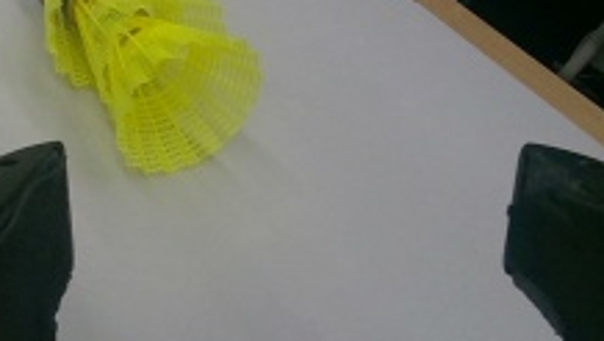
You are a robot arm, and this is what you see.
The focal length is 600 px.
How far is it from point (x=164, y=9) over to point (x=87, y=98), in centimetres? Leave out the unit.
5.5
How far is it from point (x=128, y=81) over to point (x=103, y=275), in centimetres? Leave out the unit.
7.0
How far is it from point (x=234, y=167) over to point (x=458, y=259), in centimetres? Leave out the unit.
10.9
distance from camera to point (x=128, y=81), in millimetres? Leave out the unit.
217
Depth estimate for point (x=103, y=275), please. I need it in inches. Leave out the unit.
8.0
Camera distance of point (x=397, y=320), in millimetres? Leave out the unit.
244
